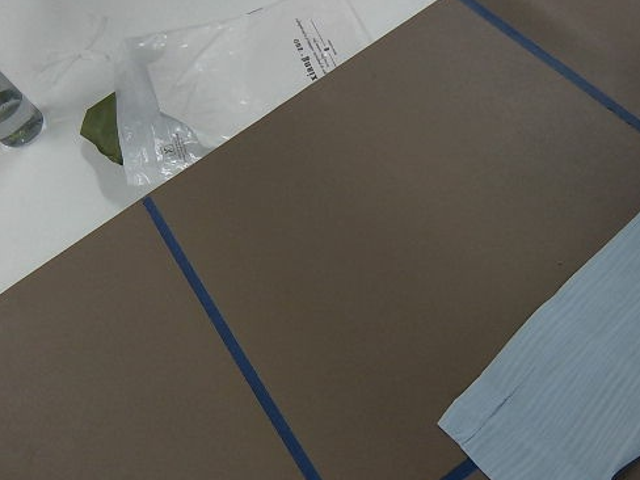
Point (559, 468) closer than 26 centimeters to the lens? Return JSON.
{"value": false}
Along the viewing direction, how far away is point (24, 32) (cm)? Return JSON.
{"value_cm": 102.1}
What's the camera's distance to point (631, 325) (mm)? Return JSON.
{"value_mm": 445}
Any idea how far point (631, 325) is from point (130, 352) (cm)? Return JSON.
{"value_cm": 41.8}
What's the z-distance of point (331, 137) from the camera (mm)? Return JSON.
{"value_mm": 613}
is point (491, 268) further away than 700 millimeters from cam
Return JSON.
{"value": false}
